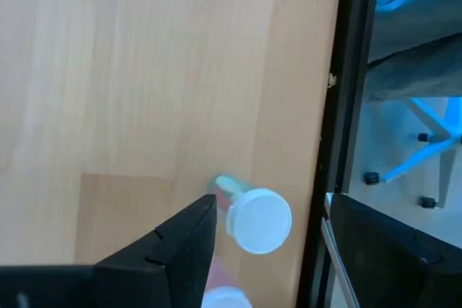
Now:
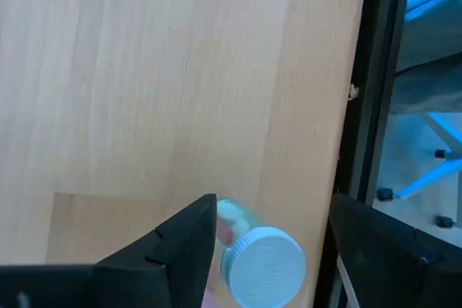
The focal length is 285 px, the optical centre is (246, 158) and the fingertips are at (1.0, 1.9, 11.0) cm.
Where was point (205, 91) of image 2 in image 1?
[204, 85]
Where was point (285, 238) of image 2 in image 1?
[274, 197]
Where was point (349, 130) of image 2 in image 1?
[329, 115]
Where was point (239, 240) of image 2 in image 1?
[238, 201]
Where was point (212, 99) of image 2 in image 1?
[211, 92]
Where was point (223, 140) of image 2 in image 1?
[221, 126]
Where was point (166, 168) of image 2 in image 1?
[173, 150]
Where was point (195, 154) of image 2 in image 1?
[198, 138]
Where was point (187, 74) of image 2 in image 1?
[188, 70]
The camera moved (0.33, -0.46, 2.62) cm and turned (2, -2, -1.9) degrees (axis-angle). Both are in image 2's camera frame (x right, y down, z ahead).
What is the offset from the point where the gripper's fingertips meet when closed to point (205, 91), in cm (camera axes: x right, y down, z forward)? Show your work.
Match in image 1: (204, 85)
Lens distortion: small
Corrected for the turn = (204, 85) rotated by (-2, 2, 1.9) degrees = (217, 95)
Shift in x = 217 − 205 = 12 px
Pixels from centre = 217 − 246 = -29 px
Depth = (focal length × move right − pixels from centre × move ahead) ÷ shift = (285 × 0.33 − (-29) × 2.62) ÷ 12 = (94.05 − (-75.98)) ÷ 12 = 170.03 ÷ 12 = 14.2 cm
Right of the camera = (x − centre x) × depth ÷ focal length = (205 − 246) × 14.2 ÷ 285 = -2.0 cm
Down from the camera = (y − centre y) × depth ÷ focal length = (91 − 158) × 14.2 ÷ 285 = -3.3 cm
Offset = (right, down, depth) − fingertips = (-2.0, -3.3, 14.2) − (1.0, 1.9, 11.0) = (-3.0, -5.2, 3.2) cm
Is that point where the fingertips would close? no
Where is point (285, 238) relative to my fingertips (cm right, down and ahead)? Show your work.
Match in image 1: (274, 197)
Lens distortion: small
Corrected for the turn = (274, 197) rotated by (-2, 2, 1.9) degrees = (283, 208)
Shift in y = 208 − 238 = -30 px
Pixels from centre = 208 − 158 = 50 px
Depth = (focal length × move down − pixels from centre × move ahead) ÷ shift = (285 × (-0.46) − 50 × 2.62) ÷ (-30) = (-131.1 − 131) ÷ (-30) = -262.1 ÷ (-30) = 8.7 cm
Right of the camera = (x − centre x) × depth ÷ focal length = (285 − 246) × 8.7 ÷ 285 = 1.2 cm
Down from the camera = (y − centre y) × depth ÷ focal length = (238 − 158) × 8.7 ÷ 285 = 2.4 cm
Offset = (right, down, depth) − fingertips = (1.2, 2.4, 8.7) − (1.0, 1.9, 11.0) = (0.2, 0.5, -2.3) cm
Is that point where the fingertips would close? yes
